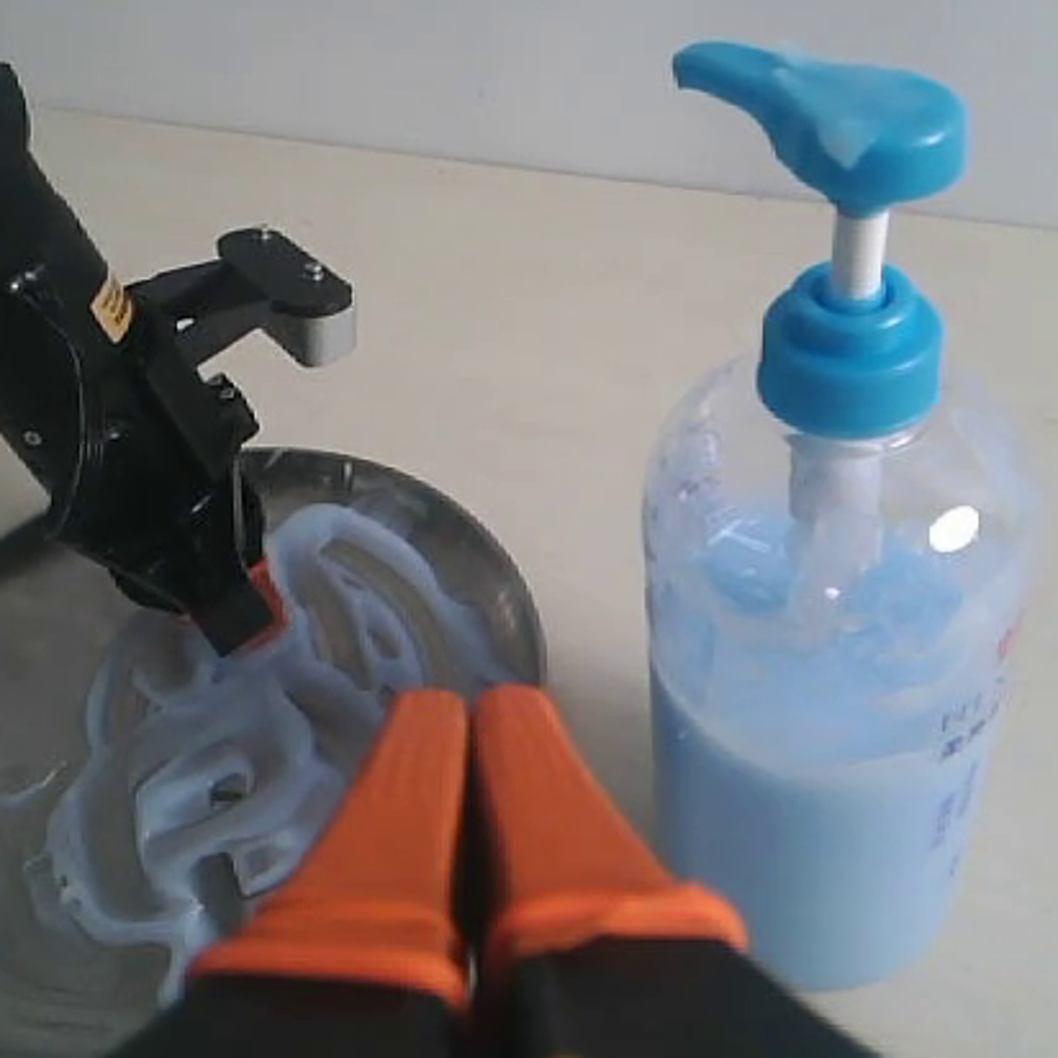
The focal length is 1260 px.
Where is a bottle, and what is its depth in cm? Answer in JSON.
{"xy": [843, 504], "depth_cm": 26.0}
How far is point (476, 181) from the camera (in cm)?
70.8
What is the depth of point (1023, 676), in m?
0.432
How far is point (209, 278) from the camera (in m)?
0.401
